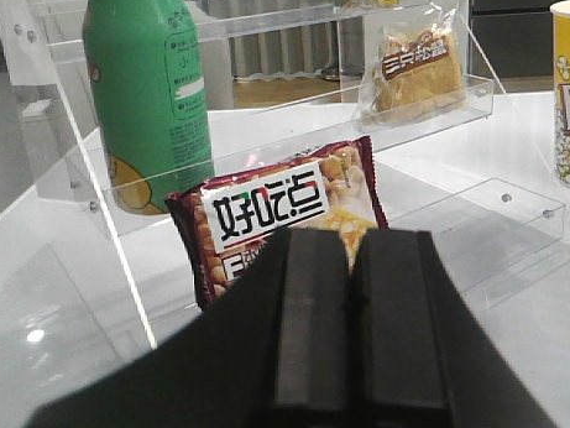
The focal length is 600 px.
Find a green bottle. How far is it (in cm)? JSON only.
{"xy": [144, 76], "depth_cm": 35.2}
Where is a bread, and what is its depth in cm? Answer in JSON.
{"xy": [417, 69], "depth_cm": 49.3}
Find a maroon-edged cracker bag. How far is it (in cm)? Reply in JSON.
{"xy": [285, 218], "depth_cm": 37.2}
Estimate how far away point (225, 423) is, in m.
0.062
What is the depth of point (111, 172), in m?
0.378
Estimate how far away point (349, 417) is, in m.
0.072
